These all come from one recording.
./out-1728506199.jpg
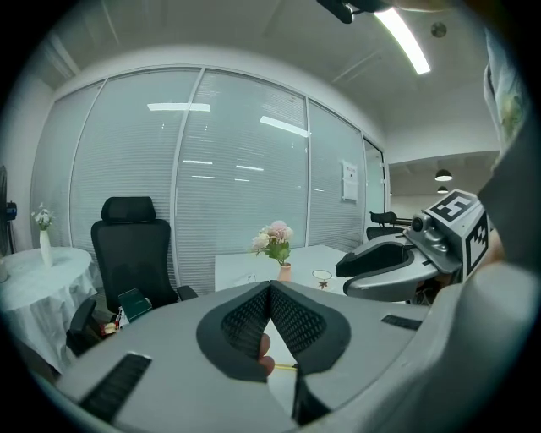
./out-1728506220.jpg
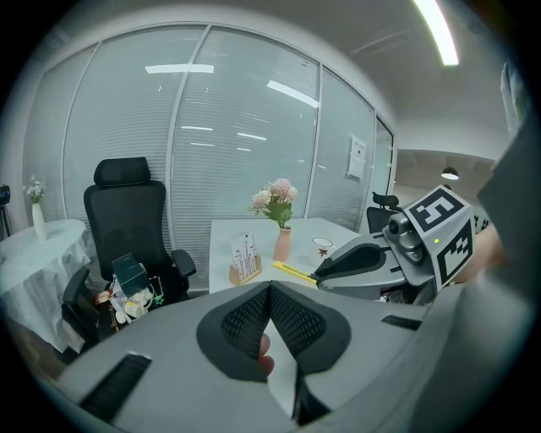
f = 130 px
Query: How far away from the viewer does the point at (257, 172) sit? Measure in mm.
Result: 901 mm
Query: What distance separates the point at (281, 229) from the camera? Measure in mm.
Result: 462 mm
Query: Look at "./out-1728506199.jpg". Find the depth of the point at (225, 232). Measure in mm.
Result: 900 mm
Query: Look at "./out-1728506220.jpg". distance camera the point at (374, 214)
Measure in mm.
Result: 1132 mm
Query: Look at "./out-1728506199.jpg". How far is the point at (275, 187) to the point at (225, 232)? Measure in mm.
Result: 529 mm
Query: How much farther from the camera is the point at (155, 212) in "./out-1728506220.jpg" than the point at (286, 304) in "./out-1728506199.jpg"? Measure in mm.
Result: 545 mm
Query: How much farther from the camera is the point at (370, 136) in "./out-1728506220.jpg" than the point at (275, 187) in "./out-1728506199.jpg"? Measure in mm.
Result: 296 mm
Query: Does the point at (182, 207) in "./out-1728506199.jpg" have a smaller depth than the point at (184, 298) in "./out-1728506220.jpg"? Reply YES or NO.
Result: NO
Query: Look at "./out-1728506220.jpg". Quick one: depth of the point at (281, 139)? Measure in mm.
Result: 893 mm
